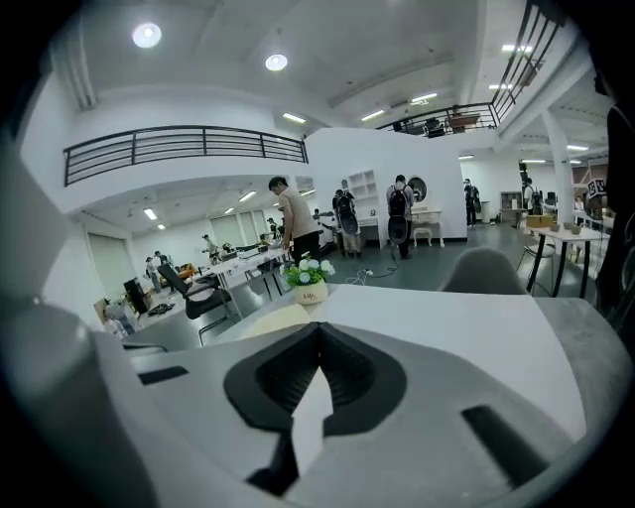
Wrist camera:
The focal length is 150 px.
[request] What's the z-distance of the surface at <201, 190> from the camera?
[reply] 3.25 m
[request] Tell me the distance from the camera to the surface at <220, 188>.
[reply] 3.61 m
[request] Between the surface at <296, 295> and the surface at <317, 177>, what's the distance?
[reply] 4.75 m
